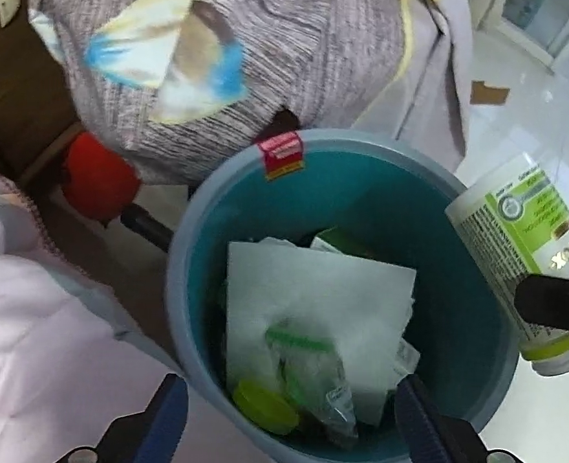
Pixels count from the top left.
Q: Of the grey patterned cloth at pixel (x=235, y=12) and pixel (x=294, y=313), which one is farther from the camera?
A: pixel (x=294, y=313)
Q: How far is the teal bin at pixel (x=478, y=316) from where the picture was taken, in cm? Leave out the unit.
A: 27.0
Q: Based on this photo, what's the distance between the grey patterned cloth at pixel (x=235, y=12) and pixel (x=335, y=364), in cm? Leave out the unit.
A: 25.5
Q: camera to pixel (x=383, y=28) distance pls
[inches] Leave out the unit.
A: 12.1
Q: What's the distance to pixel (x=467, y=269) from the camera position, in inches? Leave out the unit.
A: 11.4
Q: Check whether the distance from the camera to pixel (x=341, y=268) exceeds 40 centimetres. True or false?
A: False
